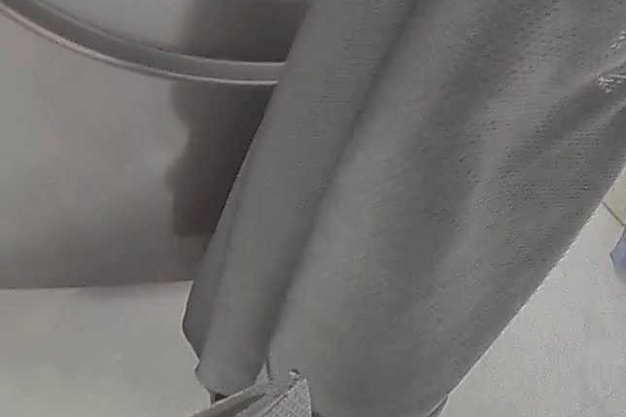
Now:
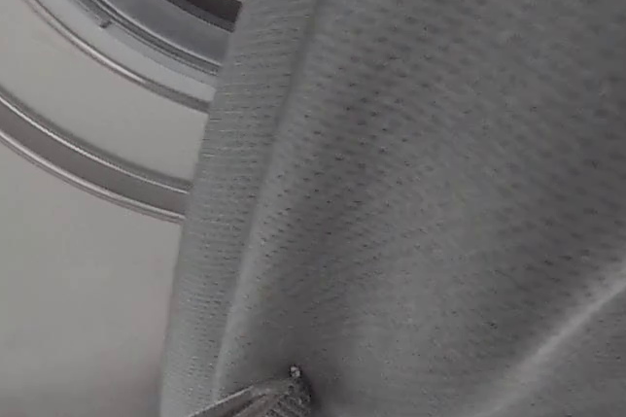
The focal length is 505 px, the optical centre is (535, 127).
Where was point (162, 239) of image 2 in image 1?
[152, 95]
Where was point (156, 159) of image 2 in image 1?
[146, 31]
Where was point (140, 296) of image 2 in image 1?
[130, 147]
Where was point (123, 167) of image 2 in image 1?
[122, 37]
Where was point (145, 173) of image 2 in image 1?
[140, 41]
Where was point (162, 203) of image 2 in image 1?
[154, 65]
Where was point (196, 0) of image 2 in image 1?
out of view
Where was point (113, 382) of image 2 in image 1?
[100, 229]
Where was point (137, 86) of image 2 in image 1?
out of view
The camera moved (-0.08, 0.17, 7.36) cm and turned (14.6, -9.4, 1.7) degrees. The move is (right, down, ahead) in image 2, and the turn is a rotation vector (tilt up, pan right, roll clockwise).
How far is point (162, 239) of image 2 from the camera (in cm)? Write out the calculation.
Same point in image 1: (152, 95)
Lens distortion: too large to triangulate
Depth ≈ 20.1 cm
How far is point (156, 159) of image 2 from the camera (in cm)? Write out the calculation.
Same point in image 1: (146, 31)
Lens distortion: too large to triangulate
Depth ≈ 18.7 cm
